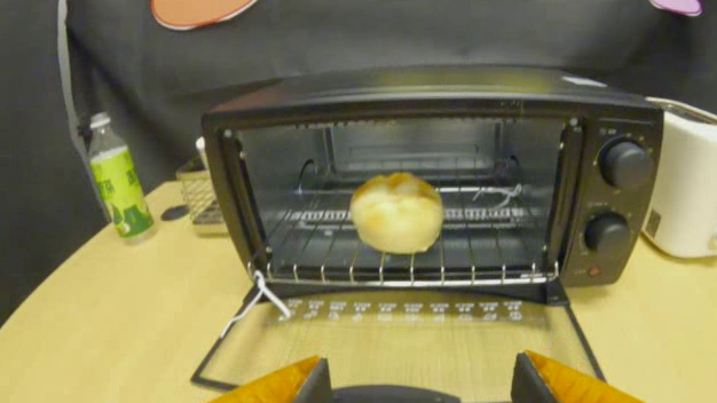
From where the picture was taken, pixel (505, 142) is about 15.5 in away.
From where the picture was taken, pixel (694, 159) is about 9.2 in away.
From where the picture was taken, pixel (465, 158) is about 16.7 in away.
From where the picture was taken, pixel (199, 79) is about 25.0 in away.
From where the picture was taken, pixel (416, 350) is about 9.8 in away.
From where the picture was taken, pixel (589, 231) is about 9.0 in away.
